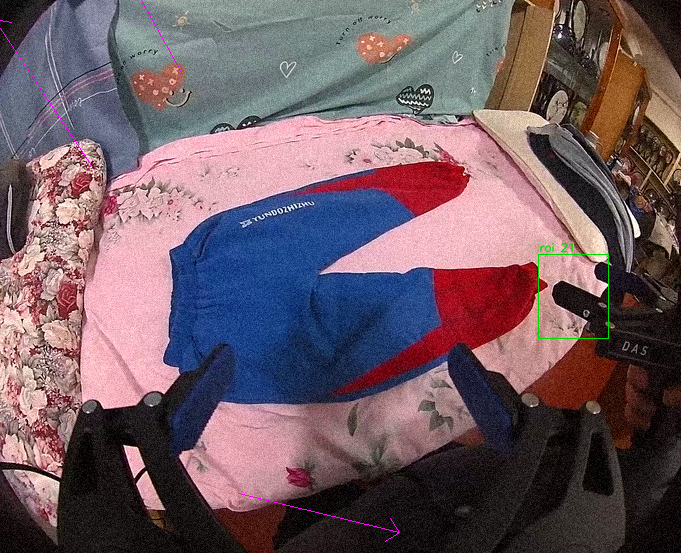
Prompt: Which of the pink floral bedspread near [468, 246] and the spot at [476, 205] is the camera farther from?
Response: the spot at [476, 205]

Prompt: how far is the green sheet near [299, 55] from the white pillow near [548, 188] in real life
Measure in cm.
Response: approximately 74.8cm

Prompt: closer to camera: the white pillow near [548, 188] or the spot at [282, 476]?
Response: the spot at [282, 476]

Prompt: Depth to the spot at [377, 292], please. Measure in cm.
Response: approximately 36.3cm

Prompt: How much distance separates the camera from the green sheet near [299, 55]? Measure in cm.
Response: approximately 47.0cm

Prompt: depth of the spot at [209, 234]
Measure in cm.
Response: approximately 38.7cm

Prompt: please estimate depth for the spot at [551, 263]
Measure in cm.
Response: approximately 44.5cm

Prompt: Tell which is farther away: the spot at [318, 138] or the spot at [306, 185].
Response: the spot at [318, 138]

